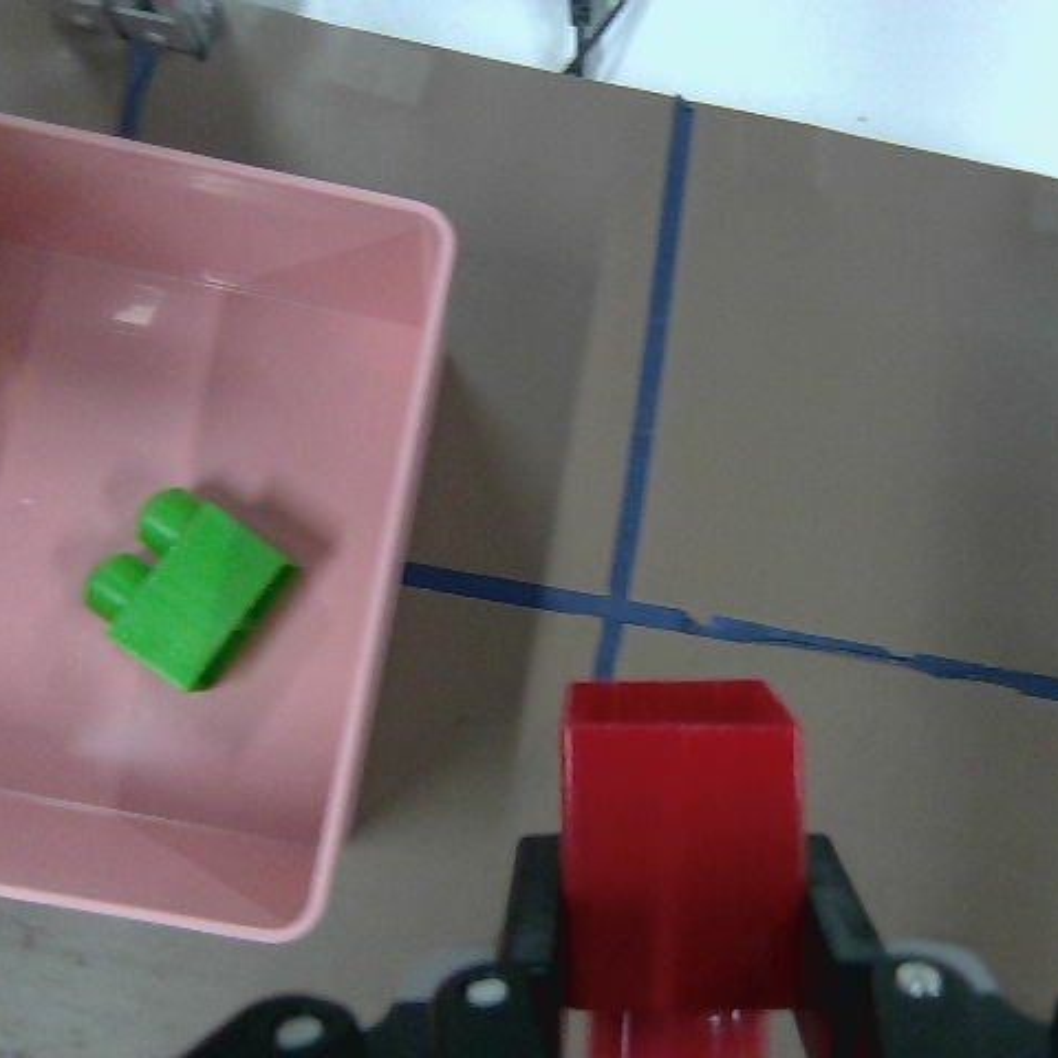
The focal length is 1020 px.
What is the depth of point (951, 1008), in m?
0.107
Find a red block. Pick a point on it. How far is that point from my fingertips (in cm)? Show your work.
Where the fingertips would meet: at (675, 905), depth ≈ 16.0 cm
Red block: at (684, 772), depth ≈ 13.0 cm
Forward = object depth − fingertip depth = 13.0 − 16.0 = -3.0 cm
Right of the fingertips ≈ -0.1 cm
Down from the fingertips ≈ -2.8 cm
Total distance = √(forward² + right² + down²) = √((-3.0)² + (-0.1)² + (-2.8)²) = 4.1 cm
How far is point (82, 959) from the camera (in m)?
0.399
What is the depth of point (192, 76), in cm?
45.0
